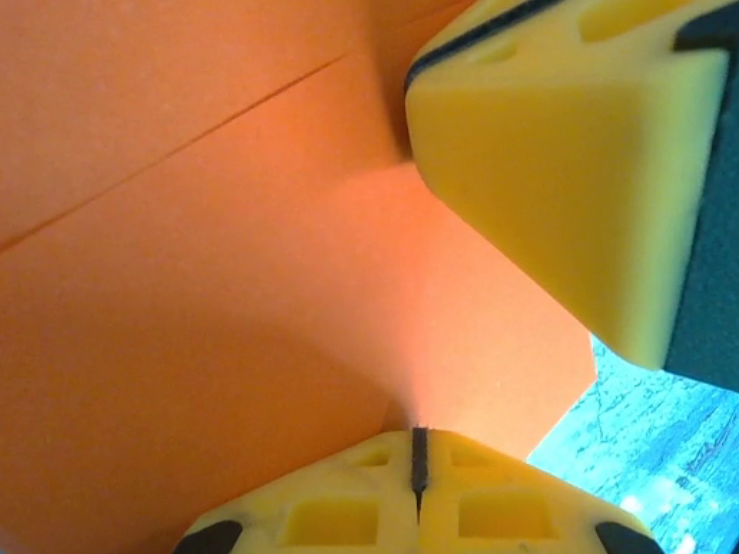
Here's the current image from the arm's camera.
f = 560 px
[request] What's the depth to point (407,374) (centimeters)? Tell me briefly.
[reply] In this image, the depth of point (407,374) is roughly 8.9 centimeters.
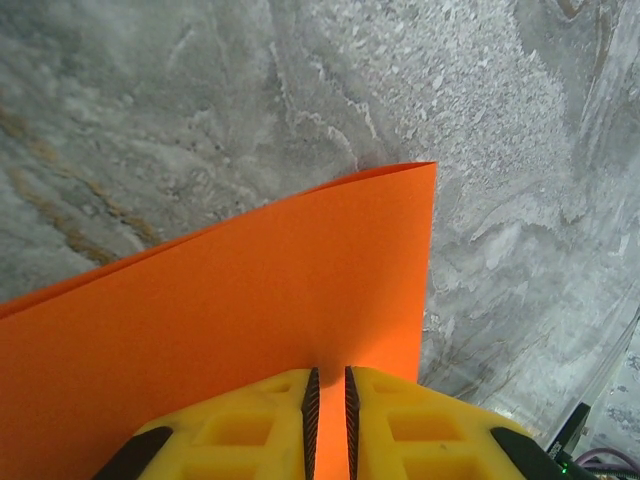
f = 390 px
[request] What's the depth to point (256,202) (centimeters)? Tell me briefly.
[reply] In this image, the depth of point (256,202) is roughly 6.7 centimeters.
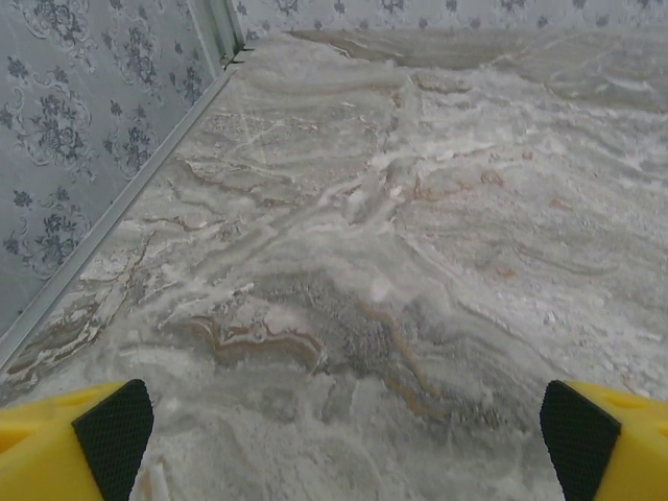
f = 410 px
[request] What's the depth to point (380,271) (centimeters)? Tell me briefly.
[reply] In this image, the depth of point (380,271) is roughly 22.4 centimeters.
